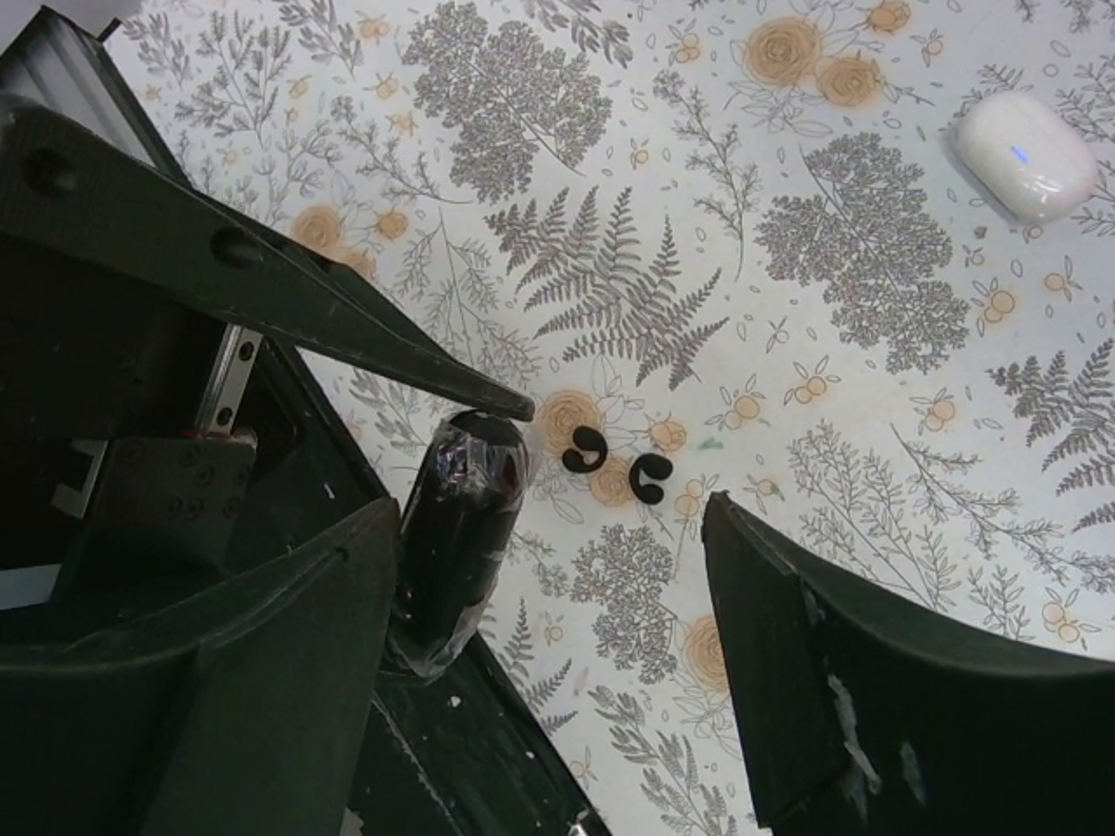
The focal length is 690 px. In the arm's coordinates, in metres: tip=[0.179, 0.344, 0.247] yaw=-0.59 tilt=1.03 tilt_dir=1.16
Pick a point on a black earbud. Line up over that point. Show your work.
Black earbud: at (586, 439)
Spot straight below the gripper: (680, 514)
Error right in the image ≈ -0.049 m
Error up in the image ≈ 0.041 m
Image right, in the arm's axes = (cos(yaw), sin(yaw)) = (cos(-0.59), sin(-0.59)) = (0.831, -0.556)
Image up, in the arm's axes = (-sin(yaw), cos(yaw)) = (0.556, 0.831)
Move = error right * image right + error up * image up = -0.049 * (0.831, -0.556) + 0.041 * (0.556, 0.831) = (-0.018, 0.061) m
Goal = tip + move = (0.179, 0.344) + (-0.018, 0.061) = (0.161, 0.405) m
Distance to move = sqrt((-0.018)^2 + 0.061^2) = 0.064 m
Lined up before the move (within 0.02 m)? 0.064 >= 0.02, so no
